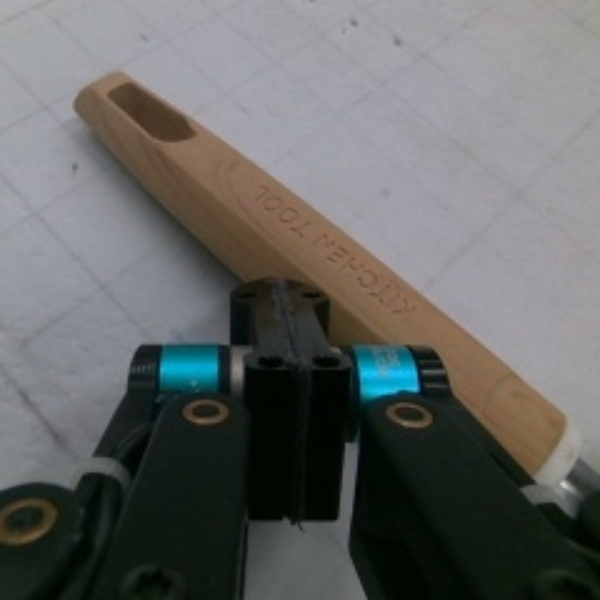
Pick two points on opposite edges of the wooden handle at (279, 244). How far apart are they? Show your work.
Actual span ≈ 12.4 cm
Edge pixels: (80, 92), (568, 466)
Span in the image = sqrt((568 - 80)^2 + (466 - 92)^2) = 615 px
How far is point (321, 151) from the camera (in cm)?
14.0
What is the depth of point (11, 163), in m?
0.12
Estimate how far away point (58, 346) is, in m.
0.11
